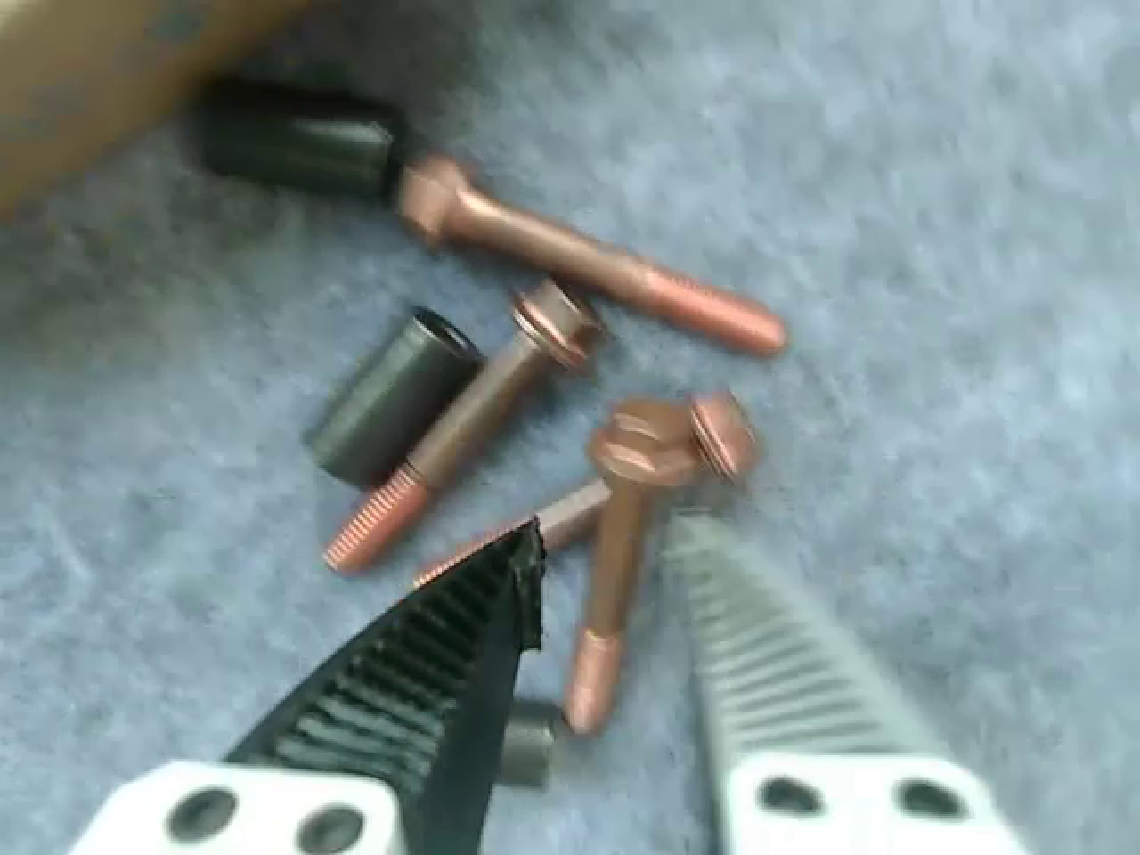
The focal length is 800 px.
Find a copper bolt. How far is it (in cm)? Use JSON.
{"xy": [446, 209], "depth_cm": 15.5}
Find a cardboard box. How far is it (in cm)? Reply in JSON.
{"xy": [93, 70], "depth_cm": 13.1}
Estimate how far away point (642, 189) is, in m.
0.164
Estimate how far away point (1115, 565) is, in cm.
16.6
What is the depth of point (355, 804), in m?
0.074
